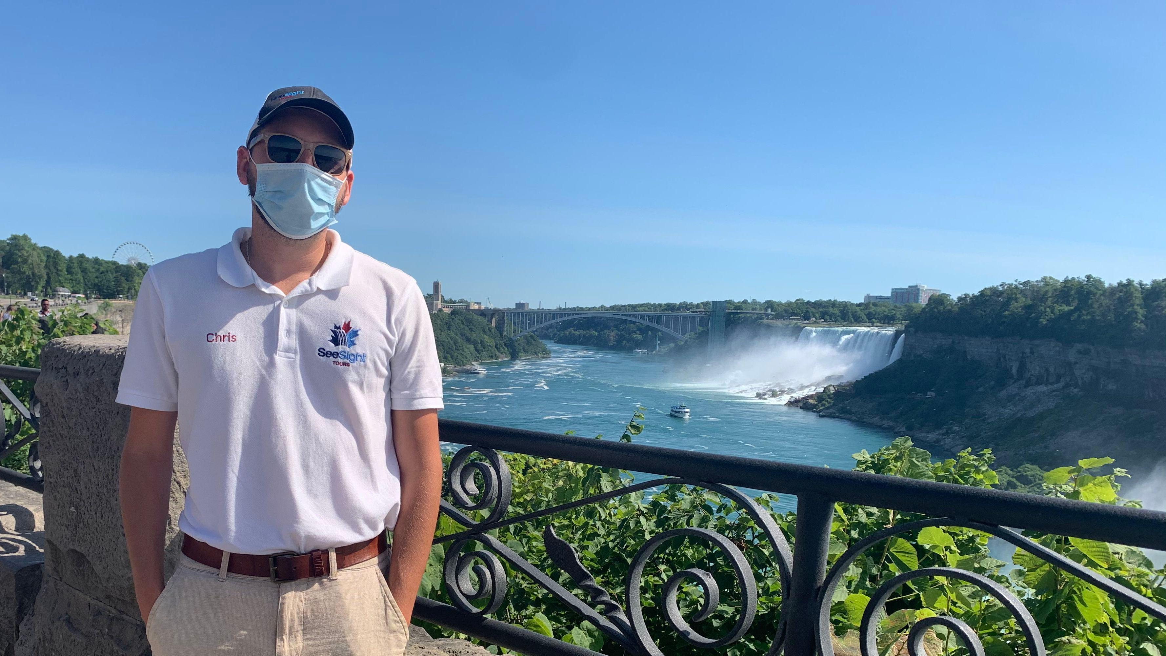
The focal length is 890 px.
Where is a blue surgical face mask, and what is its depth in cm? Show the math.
Position in the image: (296, 198)
Opposite edges: (255, 181), (335, 214)
Size in pixels = √((335 - 255)² + (214 - 181)²) = 87 px
Actual size ≈ 12.8 cm
Depth = focal length × actual size / size in pixels = 890 × 12.8 / 87 = 130.9 cm
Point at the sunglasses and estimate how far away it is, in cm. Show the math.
Position in the image: (296, 147)
Opposite edges: (251, 141), (350, 162)
Size in pixels = √((350 - 251)² + (162 - 141)²) = 101 px
Actual size ≈ 15.3 cm
Depth = focal length × actual size / size in pixels = 890 × 15.3 / 101 = 134.8 cm
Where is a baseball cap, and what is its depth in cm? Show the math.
Position in the image: (302, 101)
Opposite edges: (260, 107), (348, 118)
Size in pixels = √((348 - 260)² + (118 - 107)²) = 89 px
Actual size ≈ 12.9 cm
Depth = focal length × actual size / size in pixels = 890 × 12.9 / 89 = 129.0 cm
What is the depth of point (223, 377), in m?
1.228
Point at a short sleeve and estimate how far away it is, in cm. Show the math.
Position in the image: (148, 357)
Opposite edges: (147, 271), (149, 409)
Size in pixels = √((149 - 147)² + (409 - 271)²) = 138 px
Actual size ≈ 19.5 cm
Depth = focal length × actual size / size in pixels = 890 × 19.5 / 138 = 125.8 cm
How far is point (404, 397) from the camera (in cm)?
132.2
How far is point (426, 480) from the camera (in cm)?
134.6
